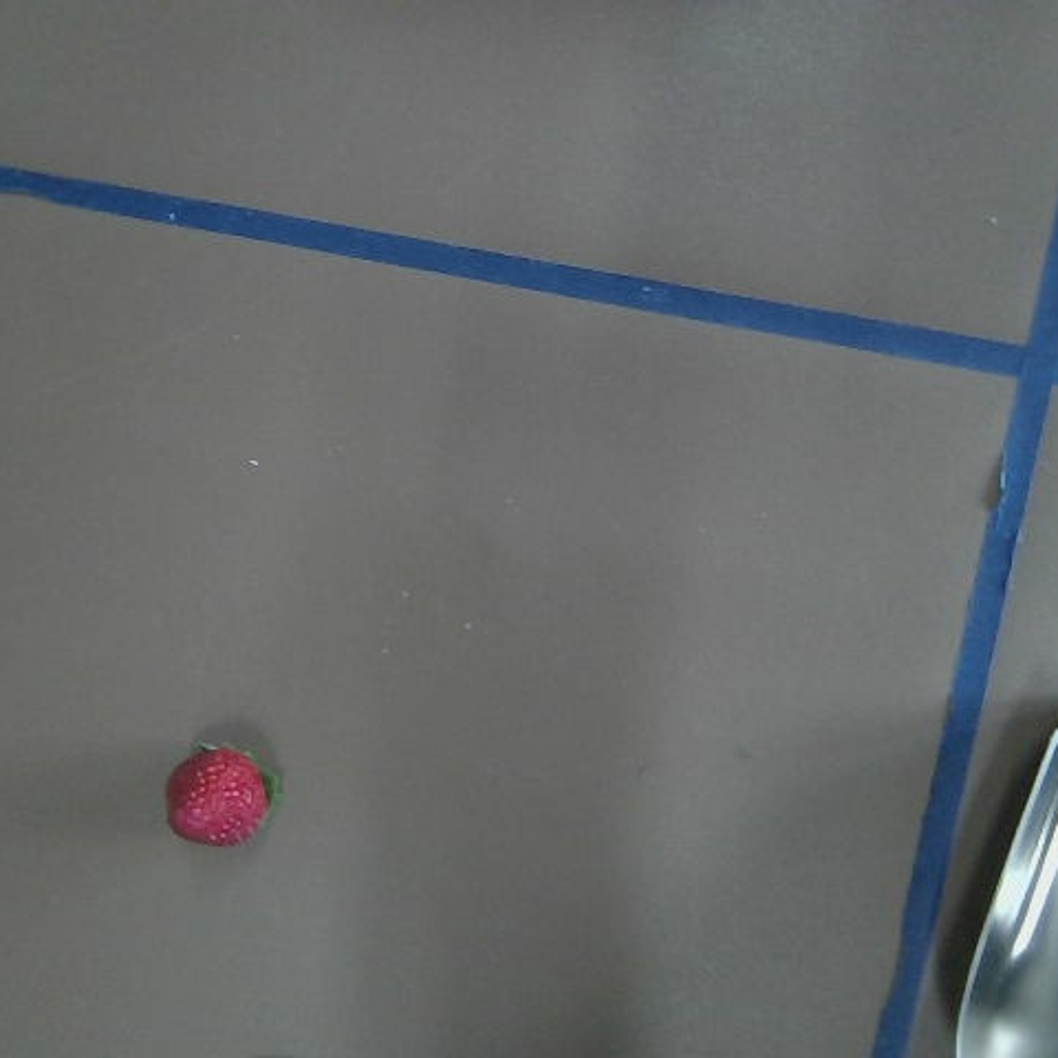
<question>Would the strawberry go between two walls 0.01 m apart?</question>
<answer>No.</answer>
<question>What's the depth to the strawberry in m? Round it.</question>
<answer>0.32</answer>
